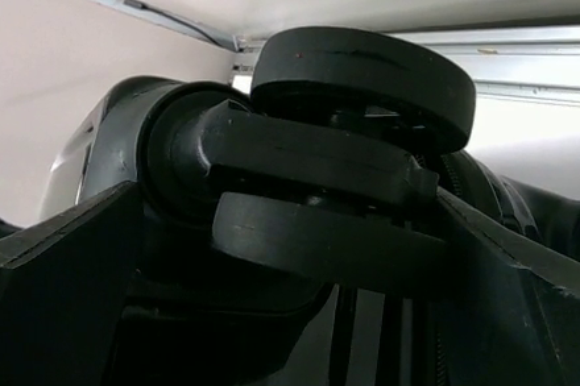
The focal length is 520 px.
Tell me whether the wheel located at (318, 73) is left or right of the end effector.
right
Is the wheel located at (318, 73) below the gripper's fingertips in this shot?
no
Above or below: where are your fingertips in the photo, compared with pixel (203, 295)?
above
